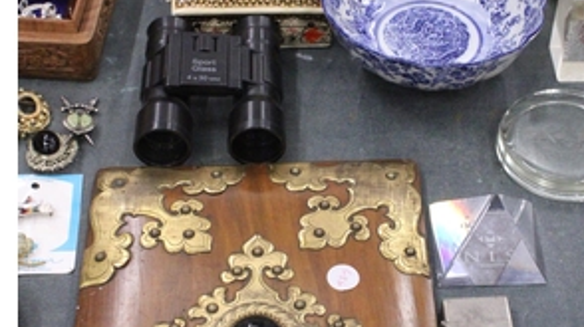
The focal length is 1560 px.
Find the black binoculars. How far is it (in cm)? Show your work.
Position in the image: (211, 76)
Opposite edges: (140, 109), (279, 70)
Size in the image = √((279 − 140)² + (109 − 70)²) = 144 px
Actual size ≈ 9.5 cm
Distance = focal length × actual size / size in the image = 1560 × 9.5 / 144 = 102.9 cm
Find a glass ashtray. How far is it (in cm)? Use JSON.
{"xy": [565, 145], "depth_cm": 105.4}
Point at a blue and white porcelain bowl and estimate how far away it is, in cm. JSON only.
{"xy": [432, 2], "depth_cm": 111.3}
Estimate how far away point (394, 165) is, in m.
1.028
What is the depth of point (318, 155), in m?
1.044
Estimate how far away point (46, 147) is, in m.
1.027
